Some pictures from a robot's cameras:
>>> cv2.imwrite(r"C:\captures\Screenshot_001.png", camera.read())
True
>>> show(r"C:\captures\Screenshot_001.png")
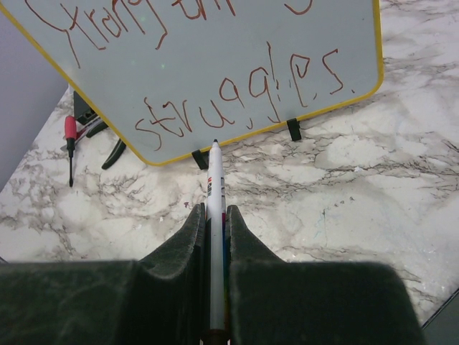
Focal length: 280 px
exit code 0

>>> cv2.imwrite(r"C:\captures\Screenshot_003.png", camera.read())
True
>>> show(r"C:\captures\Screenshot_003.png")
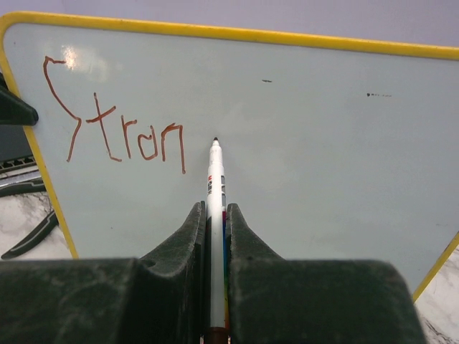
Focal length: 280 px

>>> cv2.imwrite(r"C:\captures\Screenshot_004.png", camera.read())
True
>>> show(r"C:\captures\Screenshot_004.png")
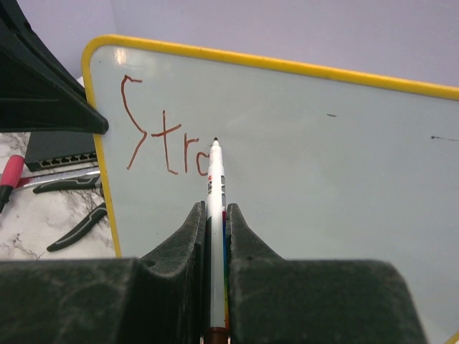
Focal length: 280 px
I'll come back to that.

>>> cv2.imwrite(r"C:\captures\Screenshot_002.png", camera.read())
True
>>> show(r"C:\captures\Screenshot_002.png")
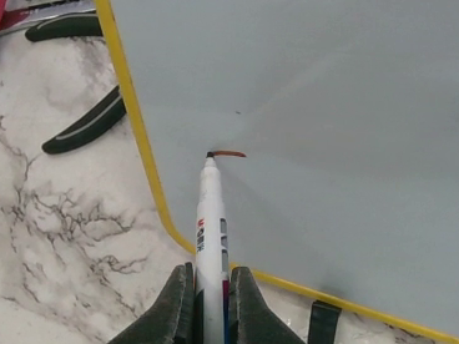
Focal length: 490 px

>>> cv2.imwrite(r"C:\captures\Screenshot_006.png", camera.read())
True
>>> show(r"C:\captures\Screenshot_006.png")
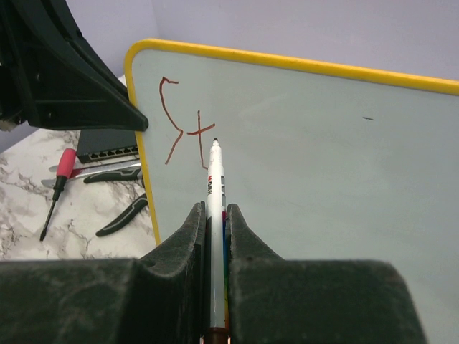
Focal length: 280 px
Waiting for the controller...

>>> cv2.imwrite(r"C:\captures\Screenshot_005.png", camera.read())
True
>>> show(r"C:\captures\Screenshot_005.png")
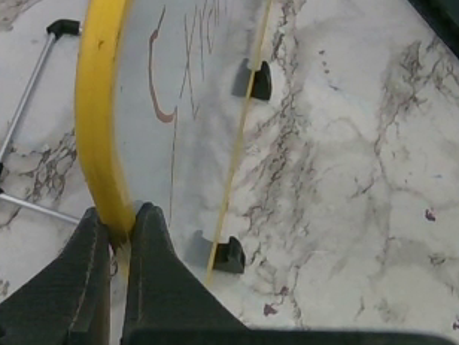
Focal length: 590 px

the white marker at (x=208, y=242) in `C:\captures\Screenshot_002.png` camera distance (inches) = 5.8
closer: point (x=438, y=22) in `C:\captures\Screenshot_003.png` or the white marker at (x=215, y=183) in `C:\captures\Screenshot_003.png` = white marker at (x=215, y=183) in `C:\captures\Screenshot_003.png`
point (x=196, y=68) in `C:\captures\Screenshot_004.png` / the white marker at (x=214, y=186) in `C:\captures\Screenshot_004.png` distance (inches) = 3.4
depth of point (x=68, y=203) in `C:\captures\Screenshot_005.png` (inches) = 14.4
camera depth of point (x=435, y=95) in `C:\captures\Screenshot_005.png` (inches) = 20.2
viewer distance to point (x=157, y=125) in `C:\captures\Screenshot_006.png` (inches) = 9.3
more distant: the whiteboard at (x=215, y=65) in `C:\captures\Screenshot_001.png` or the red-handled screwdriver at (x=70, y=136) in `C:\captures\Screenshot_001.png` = red-handled screwdriver
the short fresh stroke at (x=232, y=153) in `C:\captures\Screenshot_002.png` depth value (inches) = 7.5
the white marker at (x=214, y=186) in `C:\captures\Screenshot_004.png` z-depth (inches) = 6.0
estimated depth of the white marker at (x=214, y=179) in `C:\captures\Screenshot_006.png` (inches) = 6.5
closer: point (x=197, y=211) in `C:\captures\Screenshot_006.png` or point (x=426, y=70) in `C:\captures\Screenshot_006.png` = point (x=197, y=211) in `C:\captures\Screenshot_006.png`
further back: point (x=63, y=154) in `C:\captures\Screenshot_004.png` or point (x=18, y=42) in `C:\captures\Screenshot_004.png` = point (x=63, y=154) in `C:\captures\Screenshot_004.png`
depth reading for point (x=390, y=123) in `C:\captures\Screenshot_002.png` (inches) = 5.9
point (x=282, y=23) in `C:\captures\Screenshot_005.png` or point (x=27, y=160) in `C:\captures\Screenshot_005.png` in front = point (x=27, y=160) in `C:\captures\Screenshot_005.png`
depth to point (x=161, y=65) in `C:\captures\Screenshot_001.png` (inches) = 12.6
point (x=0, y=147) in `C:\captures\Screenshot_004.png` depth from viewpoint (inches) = 19.4
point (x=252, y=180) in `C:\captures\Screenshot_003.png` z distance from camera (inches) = 8.6
